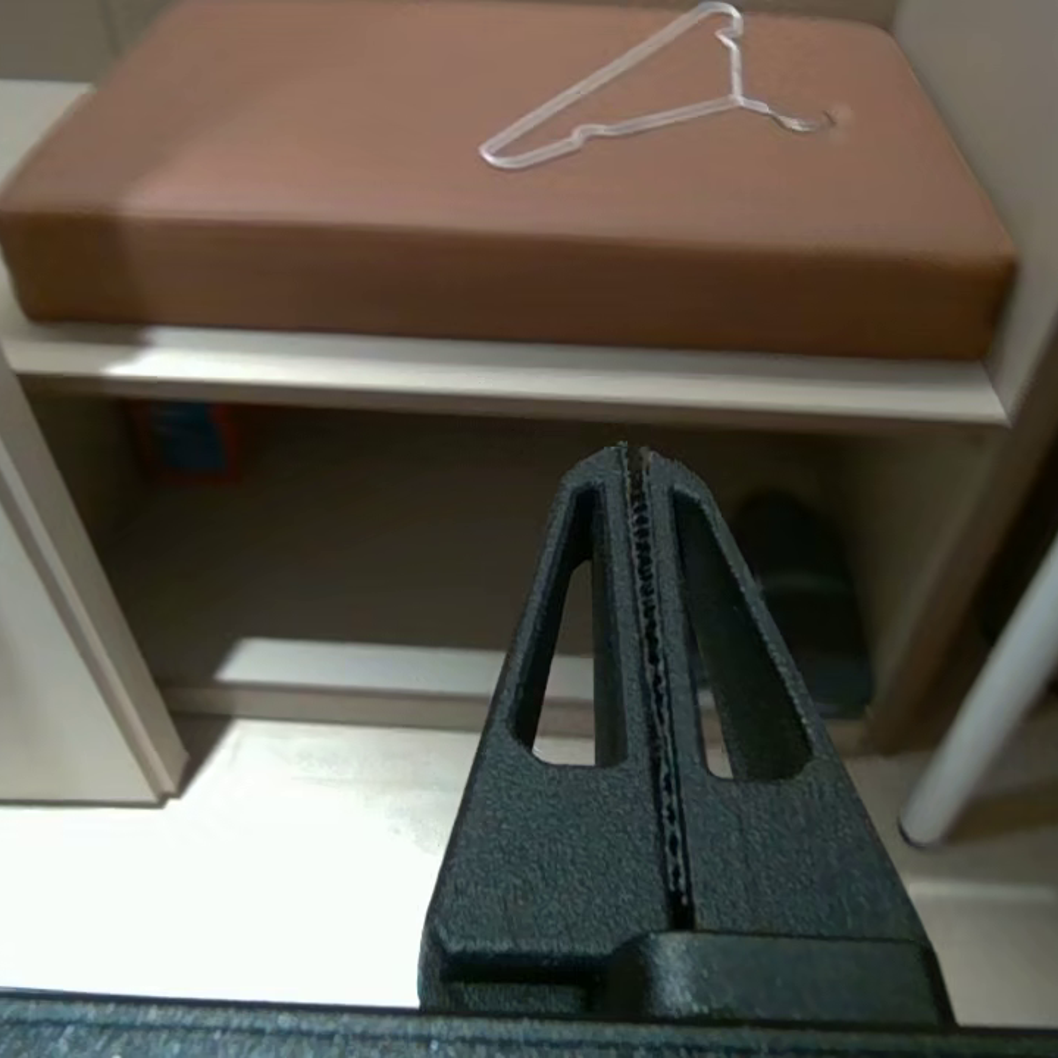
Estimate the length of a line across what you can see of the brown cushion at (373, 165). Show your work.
Actual size ≈ 66.0 cm
Edge pixels: (34, 150), (982, 192)
Size in the image = √((982 - 34)² + (192 - 150)²) = 949 px
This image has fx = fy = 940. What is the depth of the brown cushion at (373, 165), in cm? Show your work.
Distance from the camera = focal length × actual size / size in the image = 940 × 66.0 / 949 = 65.4 cm
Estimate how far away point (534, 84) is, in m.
0.741
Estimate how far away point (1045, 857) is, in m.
0.836
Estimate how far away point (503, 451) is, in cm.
109.7
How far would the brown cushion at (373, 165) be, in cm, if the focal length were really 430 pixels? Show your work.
Distance from the camera = focal length × actual size / size in the image = 430 × 66.0 / 949 = 29.9 cm
